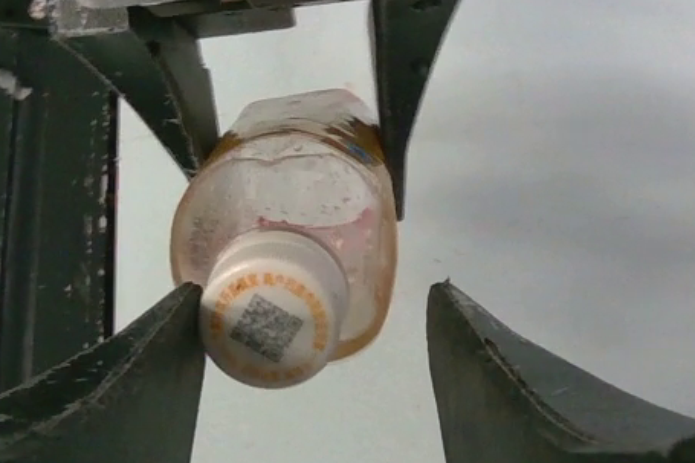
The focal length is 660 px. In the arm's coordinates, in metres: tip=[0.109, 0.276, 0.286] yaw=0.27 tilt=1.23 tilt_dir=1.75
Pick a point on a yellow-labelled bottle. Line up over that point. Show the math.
Yellow-labelled bottle: at (283, 237)
Where the gripper would land: (315, 293)
Gap right in the image: about -0.010 m
Gap up in the image: about 0.009 m
Image right, in the arm's axes = (cos(yaw), sin(yaw)) = (cos(0.27), sin(0.27)) = (0.964, 0.267)
Image up, in the arm's axes = (-sin(yaw), cos(yaw)) = (-0.267, 0.964)
Move = gap right * image right + gap up * image up = -0.010 * (0.964, 0.267) + 0.009 * (-0.267, 0.964) = (-0.012, 0.006) m
Goal = tip + move = (0.109, 0.276) + (-0.012, 0.006) = (0.097, 0.282) m
Distance to move = sqrt((-0.012)^2 + 0.006^2) = 0.013 m
Already lined up (within 0.02 m)? 0.013 < 0.02, so yes
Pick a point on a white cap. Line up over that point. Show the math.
White cap: at (274, 298)
Where the gripper would land: (315, 293)
Gap right in the image: about -0.012 m
Gap up in the image: about -0.005 m
Image right, in the arm's axes = (cos(yaw), sin(yaw)) = (cos(0.27), sin(0.27)) = (0.964, 0.267)
Image up, in the arm's axes = (-sin(yaw), cos(yaw)) = (-0.267, 0.964)
Move = gap right * image right + gap up * image up = -0.012 * (0.964, 0.267) + (-0.005) * (-0.267, 0.964) = (-0.010, -0.008) m
Goal = tip + move = (0.109, 0.276) + (-0.010, -0.008) = (0.099, 0.268) m
Distance to move = sqrt((-0.010)^2 + (-0.008)^2) = 0.013 m
Already lined up (within 0.02 m)? 0.013 < 0.02, so yes
